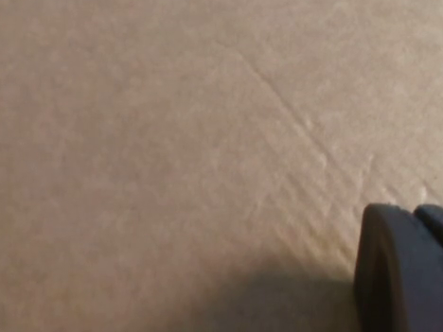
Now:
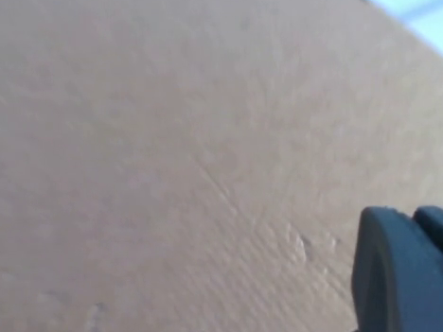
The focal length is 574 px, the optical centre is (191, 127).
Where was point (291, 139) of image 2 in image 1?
[410, 34]
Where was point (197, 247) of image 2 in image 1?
[253, 227]
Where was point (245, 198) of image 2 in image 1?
[338, 135]
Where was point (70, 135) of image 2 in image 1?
[11, 1]
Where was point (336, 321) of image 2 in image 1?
out of view
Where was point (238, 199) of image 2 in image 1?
[324, 136]
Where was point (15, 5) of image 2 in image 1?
out of view
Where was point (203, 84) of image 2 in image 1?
out of view
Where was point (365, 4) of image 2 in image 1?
out of view
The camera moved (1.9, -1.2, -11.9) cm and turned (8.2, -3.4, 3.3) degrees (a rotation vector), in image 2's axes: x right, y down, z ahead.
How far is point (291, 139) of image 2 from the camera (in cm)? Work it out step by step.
Match in image 1: (410, 34)
Lens distortion: small
Corrected for the turn = (410, 34) rotated by (-8.2, 3.4, -3.3) degrees = (443, 102)
Disparity in x = 443 - 291 = 152 px
Pixels from centre = 443 - 191 = 252 px
Depth = (focal length * move right - pixels from centre * move ahead) / disparity = (574 * 1.9 - 252 * (-11.9)) / 152 = (1090.6 - (-2998.8)) / 152 = 4089.4 / 152 = 26.9 cm
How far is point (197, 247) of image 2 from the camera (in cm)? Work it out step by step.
Match in image 1: (253, 227)
Lens distortion: small
Corrected for the turn = (253, 227) rotated by (-8.2, 3.4, -3.3) degrees = (299, 311)
Disparity in x = 299 - 197 = 102 px
Pixels from centre = 299 - 191 = 108 px
Depth = (focal length * move right - pixels from centre * move ahead) / disparity = (574 * 1.9 - 108 * (-11.9)) / 102 = (1090.6 - (-1285.2)) / 102 = 2375.8 / 102 = 23.3 cm
